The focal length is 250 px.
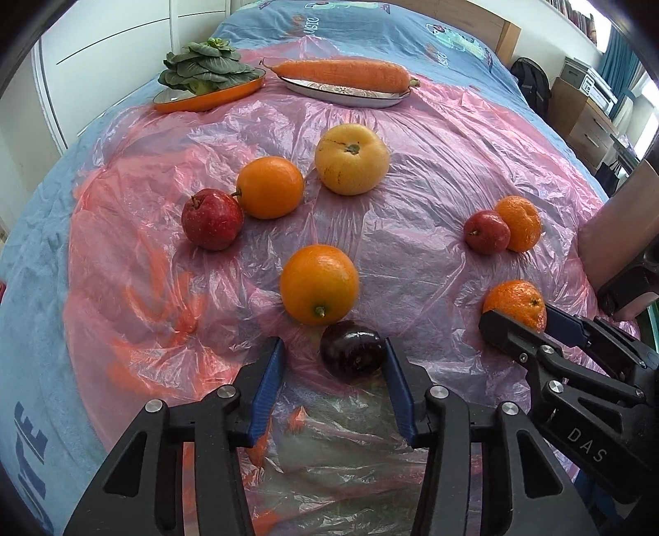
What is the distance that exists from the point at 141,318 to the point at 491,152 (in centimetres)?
33.8

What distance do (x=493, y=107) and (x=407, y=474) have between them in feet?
1.945

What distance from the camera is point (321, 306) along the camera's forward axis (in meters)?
0.107

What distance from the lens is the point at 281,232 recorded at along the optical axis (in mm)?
143

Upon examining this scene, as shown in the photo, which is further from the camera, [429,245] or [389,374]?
[429,245]

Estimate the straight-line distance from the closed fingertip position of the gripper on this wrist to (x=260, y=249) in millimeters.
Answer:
65

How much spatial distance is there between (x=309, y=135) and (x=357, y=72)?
0.543 ft

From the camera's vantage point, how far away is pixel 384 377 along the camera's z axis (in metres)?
0.107

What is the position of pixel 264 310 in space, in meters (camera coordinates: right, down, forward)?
(-0.032, 0.015, 0.119)

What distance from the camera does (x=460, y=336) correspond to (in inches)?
4.78

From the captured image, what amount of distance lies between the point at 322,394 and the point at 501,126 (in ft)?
1.524

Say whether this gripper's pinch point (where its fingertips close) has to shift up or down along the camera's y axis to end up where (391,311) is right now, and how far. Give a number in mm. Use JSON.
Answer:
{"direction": "up", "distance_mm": 18}

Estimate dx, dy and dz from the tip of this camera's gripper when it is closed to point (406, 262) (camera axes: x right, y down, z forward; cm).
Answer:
(4.4, -4.4, 1.0)

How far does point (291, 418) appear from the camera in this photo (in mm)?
95

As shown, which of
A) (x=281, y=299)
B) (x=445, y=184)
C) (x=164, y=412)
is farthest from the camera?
(x=445, y=184)

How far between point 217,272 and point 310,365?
67 mm

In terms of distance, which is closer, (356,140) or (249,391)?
(249,391)

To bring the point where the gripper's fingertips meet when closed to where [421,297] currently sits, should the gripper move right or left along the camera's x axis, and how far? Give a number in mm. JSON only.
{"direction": "right", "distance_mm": 49}

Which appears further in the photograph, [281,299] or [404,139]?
[404,139]

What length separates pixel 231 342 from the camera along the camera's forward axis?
10.8cm

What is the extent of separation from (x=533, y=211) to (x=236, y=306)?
216 millimetres

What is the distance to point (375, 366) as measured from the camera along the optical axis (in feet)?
0.344

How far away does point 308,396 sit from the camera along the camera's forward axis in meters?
0.101

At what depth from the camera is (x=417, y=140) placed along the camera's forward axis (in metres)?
0.208

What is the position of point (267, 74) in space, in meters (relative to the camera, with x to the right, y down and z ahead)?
(-0.099, -0.319, 0.292)

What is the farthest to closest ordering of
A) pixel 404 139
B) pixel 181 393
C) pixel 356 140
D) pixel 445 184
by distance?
pixel 404 139, pixel 445 184, pixel 356 140, pixel 181 393

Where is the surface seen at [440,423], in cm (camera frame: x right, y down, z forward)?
(3.3, 4.4, 6.2)
